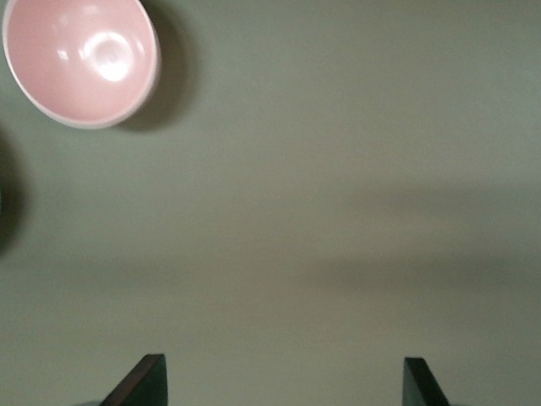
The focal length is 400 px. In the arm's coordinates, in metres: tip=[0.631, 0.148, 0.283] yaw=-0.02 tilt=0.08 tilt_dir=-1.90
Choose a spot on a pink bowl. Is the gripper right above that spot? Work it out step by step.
Pink bowl: pixel (79, 40)
Where the gripper would land: (309, 225)
Error right in the image ≈ -0.224 m
Error up in the image ≈ 0.190 m
Image right, in the arm's axes = (cos(yaw), sin(yaw)) = (cos(-0.02), sin(-0.02)) = (1.000, -0.020)
Image up, in the arm's axes = (-sin(yaw), cos(yaw)) = (0.020, 1.000)
Move = error right × image right + error up × image up = -0.224 × (1.000, -0.020) + 0.190 × (0.020, 1.000) = (-0.220, 0.194) m
Target = tip + move = (0.631, 0.148) + (-0.220, 0.194) = (0.411, 0.342) m
Length of the move = √((-0.220)² + 0.194²) = 0.293 m
Lined up (within 0.02 m)? 0.293 ≥ 0.02, so no
